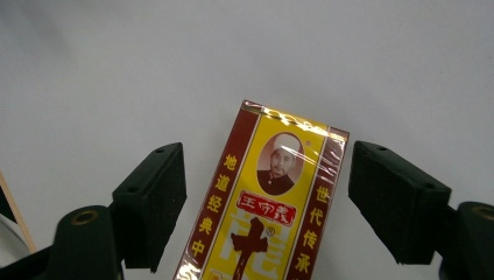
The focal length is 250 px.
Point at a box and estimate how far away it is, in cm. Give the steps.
Position in the image: (256, 236)
Edge pixels: (209, 188), (324, 224)
Size in pixels = √((324 − 209)² + (224 − 188)²) = 121 px
Real size ≈ 5.6 cm
Depth = focal length × real size / size in pixels = 250 × 5.6 / 121 = 11.6 cm
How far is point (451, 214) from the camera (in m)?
0.062
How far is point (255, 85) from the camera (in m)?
0.165
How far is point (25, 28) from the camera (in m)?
0.185
